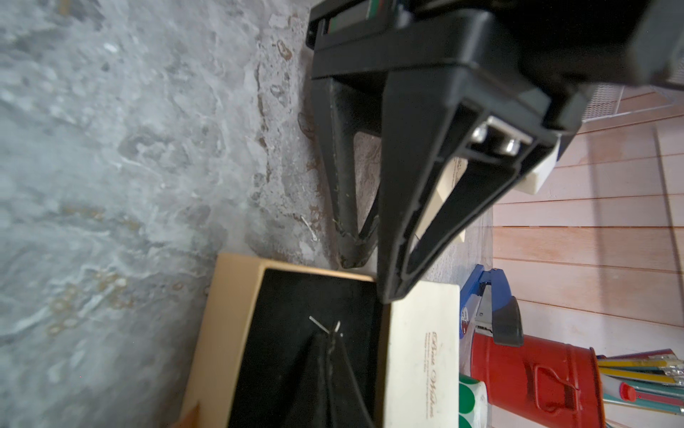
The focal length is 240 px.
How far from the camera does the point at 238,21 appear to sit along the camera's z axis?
0.098m

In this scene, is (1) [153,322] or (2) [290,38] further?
(2) [290,38]

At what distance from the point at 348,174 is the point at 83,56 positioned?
8.8 centimetres

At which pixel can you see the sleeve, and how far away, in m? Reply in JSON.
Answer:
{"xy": [418, 334], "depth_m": 0.123}

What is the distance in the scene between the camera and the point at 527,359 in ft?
0.935

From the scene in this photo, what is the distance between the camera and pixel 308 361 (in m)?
0.077

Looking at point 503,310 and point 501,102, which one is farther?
point 503,310

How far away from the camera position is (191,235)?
81mm

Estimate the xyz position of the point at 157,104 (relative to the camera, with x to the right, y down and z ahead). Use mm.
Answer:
(-54, -32, 76)

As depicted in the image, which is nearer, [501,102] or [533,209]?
[501,102]

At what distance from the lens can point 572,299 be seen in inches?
16.41

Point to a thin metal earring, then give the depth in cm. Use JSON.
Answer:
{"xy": [319, 324], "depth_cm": 9.6}

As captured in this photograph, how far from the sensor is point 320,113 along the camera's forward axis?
9.8 cm

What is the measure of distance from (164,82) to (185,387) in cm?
9.2

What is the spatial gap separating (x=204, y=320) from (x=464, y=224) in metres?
0.101

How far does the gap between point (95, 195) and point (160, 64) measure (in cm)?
4.3

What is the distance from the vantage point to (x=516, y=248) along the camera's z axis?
486 mm

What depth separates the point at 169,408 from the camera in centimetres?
7.4

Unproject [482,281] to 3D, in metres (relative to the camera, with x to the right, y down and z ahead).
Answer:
(0.217, 0.092, 0.335)

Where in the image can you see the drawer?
[229, 314]
